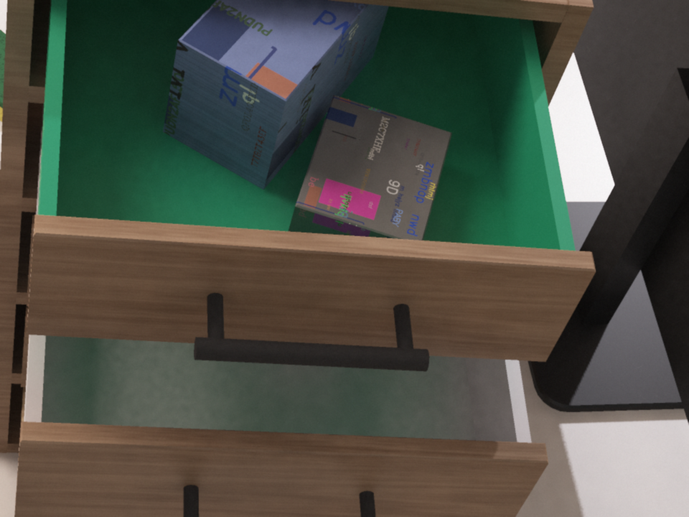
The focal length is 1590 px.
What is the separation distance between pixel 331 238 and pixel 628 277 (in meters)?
0.63

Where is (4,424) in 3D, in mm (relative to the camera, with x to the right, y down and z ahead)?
(-253, 123, 1178)

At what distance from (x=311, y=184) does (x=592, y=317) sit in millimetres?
589

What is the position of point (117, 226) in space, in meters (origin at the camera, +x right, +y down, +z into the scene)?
(-0.105, -0.015, 0.732)

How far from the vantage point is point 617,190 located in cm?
130.9

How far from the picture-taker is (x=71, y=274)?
29.43 inches

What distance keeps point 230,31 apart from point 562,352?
0.62 m

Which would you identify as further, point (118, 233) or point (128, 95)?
point (128, 95)

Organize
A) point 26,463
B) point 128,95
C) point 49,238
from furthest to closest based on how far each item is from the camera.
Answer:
1. point 128,95
2. point 26,463
3. point 49,238

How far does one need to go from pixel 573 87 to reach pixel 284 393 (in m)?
0.75

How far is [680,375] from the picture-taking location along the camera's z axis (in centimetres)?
125.7

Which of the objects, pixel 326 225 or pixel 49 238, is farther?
pixel 326 225

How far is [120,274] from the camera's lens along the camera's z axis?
2.461ft

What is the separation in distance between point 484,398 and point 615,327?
0.51 m

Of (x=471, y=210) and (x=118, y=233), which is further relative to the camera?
(x=471, y=210)

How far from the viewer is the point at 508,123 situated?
0.90 meters

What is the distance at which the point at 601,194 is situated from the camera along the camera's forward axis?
1493 mm

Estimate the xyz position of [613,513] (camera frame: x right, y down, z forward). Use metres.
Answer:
(0.218, 0.207, 1.289)

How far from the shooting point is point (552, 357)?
1.36 meters

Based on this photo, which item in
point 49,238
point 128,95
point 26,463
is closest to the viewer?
point 49,238

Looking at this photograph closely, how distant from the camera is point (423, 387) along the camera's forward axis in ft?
3.07

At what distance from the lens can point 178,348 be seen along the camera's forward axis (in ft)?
3.01

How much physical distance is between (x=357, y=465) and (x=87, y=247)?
0.19 meters
